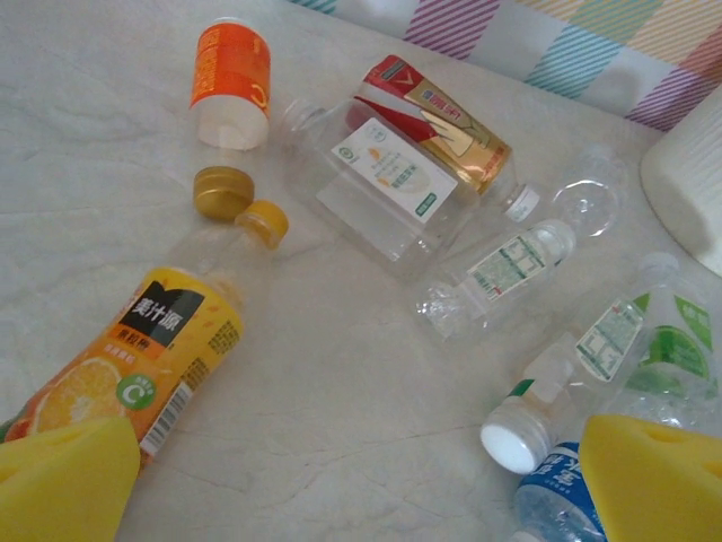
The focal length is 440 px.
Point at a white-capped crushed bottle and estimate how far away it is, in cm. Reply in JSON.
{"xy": [364, 177], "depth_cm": 31.6}
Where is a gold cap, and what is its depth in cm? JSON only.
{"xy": [223, 191], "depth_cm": 28.4}
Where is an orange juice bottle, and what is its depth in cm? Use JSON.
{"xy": [143, 367], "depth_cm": 20.1}
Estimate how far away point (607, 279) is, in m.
0.433
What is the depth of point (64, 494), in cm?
7.1
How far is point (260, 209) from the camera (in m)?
0.281
